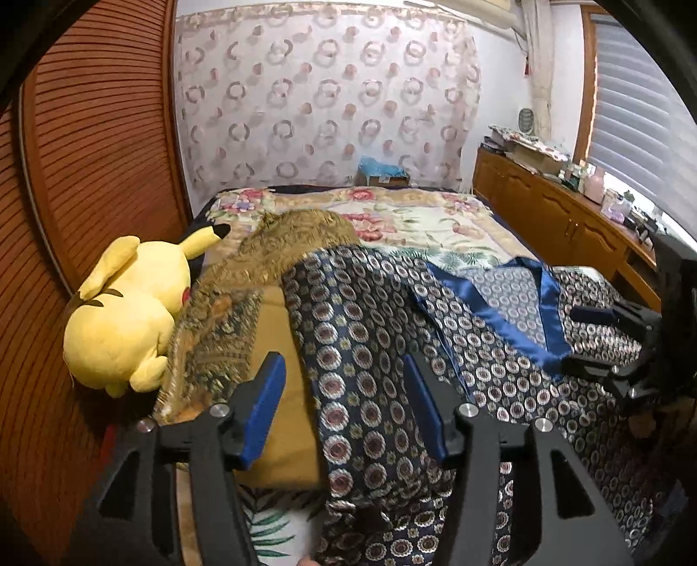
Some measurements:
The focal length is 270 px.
How far away does the surface at (x=455, y=346) sit from the point where this was shot? -> 248 mm.
Where along the depth axis is the surface at (x=275, y=423), counting from the camera? -> 138 mm.
Let me know the depth of the surface at (x=441, y=136). -> 1740 mm.
Measure how far the surface at (x=344, y=65) and the surface at (x=441, y=136) are from each other. -> 909 mm.
What's the range from the camera to the surface at (x=344, y=65)? -> 1362 mm.
Depth estimate for the surface at (x=290, y=220), please. -> 302 mm.
Which lies at the greater depth: the surface at (x=345, y=333) or the surface at (x=262, y=248)? -> The surface at (x=262, y=248).
How far do you reckon the surface at (x=290, y=220) is from the surface at (x=275, y=423)? -> 230 mm.
